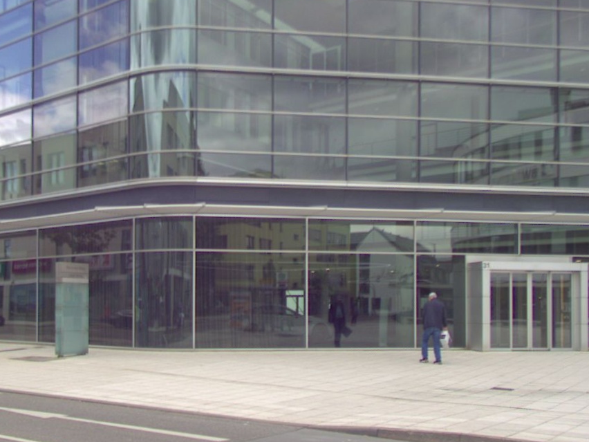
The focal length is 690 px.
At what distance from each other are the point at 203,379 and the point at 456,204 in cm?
1209

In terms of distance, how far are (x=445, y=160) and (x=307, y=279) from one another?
5.79m

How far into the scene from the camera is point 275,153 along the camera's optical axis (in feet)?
71.8

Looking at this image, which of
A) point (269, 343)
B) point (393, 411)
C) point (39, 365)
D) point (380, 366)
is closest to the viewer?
point (393, 411)

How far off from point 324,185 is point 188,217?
14.2 feet

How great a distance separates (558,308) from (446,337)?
7.48 metres

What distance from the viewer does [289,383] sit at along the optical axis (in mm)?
14739

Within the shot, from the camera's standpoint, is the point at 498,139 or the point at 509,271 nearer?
the point at 509,271

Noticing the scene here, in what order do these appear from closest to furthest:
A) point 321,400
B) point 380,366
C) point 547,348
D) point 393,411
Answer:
point 393,411
point 321,400
point 380,366
point 547,348

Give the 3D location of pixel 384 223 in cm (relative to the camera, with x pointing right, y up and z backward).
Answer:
(292, -13, -2454)

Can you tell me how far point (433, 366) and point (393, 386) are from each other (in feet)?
13.8

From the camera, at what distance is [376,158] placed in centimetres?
2294

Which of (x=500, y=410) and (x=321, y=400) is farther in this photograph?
(x=321, y=400)

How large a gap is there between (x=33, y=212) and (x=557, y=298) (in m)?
18.2

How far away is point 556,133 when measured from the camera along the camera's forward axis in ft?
184

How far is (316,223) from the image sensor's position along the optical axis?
23937 millimetres

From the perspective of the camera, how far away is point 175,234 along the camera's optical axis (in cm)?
2125

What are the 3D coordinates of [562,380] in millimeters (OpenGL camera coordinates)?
(5897, -3519, -16737)

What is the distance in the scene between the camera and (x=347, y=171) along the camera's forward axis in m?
22.5

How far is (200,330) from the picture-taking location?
21.0 metres

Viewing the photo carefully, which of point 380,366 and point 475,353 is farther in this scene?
point 475,353

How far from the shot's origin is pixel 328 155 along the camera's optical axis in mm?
22465

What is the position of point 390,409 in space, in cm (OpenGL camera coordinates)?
(148, -288, -1107)
